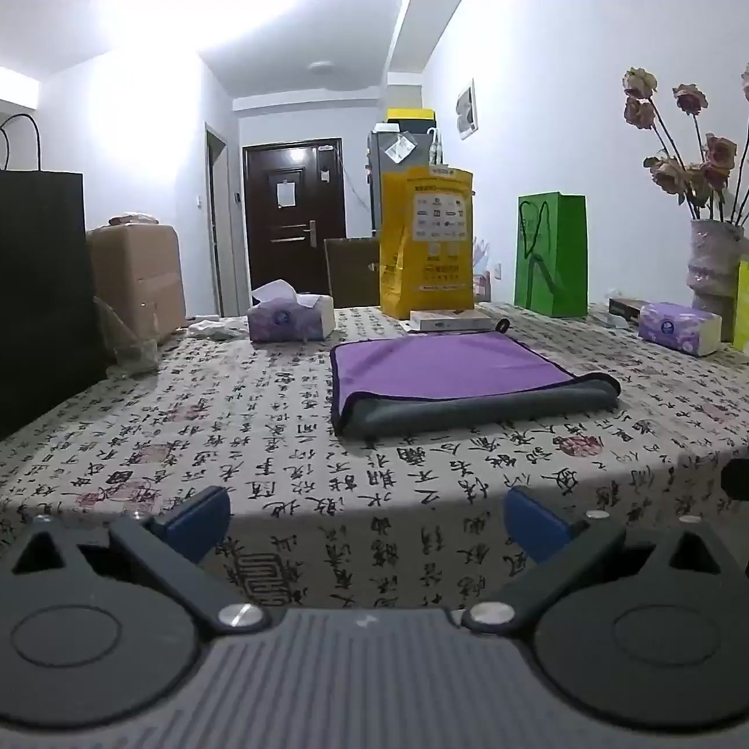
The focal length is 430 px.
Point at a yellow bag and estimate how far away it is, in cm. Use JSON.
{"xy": [426, 232], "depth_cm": 79.0}
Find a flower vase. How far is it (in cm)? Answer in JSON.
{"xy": [717, 253], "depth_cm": 59.4}
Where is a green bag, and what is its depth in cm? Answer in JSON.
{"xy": [551, 279], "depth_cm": 84.0}
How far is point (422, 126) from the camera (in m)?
3.07
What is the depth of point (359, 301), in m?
1.55
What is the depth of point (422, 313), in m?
0.80
